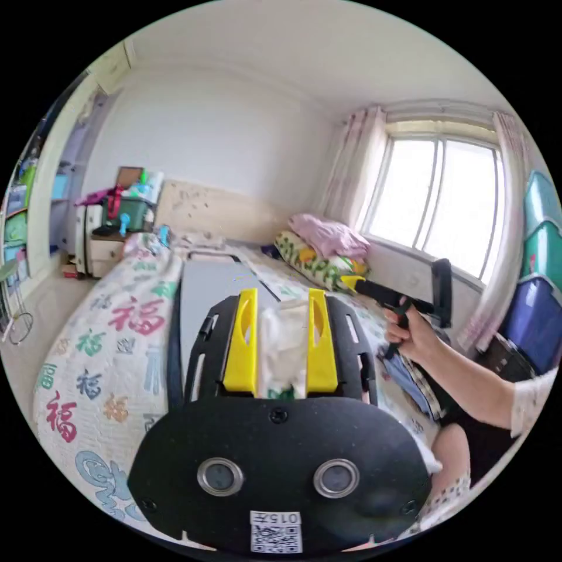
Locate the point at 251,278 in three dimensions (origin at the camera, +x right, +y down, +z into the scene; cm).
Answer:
(-28.1, -7.7, 144.6)

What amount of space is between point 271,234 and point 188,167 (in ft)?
6.276

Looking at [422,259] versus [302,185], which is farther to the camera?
[302,185]

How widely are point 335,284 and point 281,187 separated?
209.1 centimetres

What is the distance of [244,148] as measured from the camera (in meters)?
2.120

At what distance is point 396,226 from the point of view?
2170mm

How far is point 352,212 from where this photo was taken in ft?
7.829

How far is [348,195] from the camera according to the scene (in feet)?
7.911

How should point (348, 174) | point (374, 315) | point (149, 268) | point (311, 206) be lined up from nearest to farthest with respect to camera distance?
1. point (149, 268)
2. point (374, 315)
3. point (348, 174)
4. point (311, 206)

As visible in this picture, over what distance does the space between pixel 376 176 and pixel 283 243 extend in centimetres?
210.3

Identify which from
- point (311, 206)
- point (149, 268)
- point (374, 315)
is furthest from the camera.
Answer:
point (311, 206)

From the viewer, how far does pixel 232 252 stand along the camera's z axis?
84.65 inches

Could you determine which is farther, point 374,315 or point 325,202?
point 325,202

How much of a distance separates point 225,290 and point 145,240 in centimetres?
144.3

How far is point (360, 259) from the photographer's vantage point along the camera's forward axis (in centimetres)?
215.0

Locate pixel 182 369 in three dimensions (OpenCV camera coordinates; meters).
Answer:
(-0.337, 0.278, 0.452)

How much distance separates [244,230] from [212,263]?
1.502 metres

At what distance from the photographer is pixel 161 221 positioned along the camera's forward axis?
6.740ft

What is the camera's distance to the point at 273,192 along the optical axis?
2.717 m

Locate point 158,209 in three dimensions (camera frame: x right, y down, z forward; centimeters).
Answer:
(-194.5, -120.1, 195.6)

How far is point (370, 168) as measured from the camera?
211.6 centimetres

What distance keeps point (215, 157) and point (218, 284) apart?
2300mm

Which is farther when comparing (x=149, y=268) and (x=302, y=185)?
(x=302, y=185)
